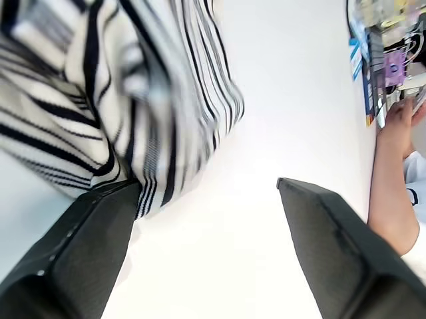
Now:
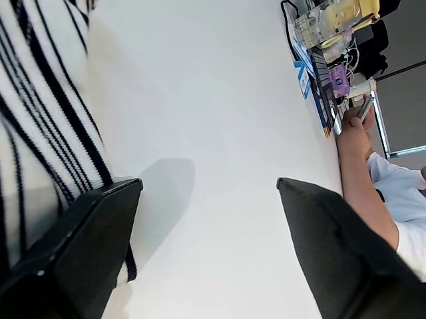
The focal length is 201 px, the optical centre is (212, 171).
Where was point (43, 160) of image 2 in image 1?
moved
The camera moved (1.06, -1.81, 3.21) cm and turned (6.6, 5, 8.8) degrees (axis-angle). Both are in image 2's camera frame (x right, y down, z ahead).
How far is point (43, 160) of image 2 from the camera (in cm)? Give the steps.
Match in image 1: it moved, so can't triangulate
Estimated depth ≈ 7.1 cm
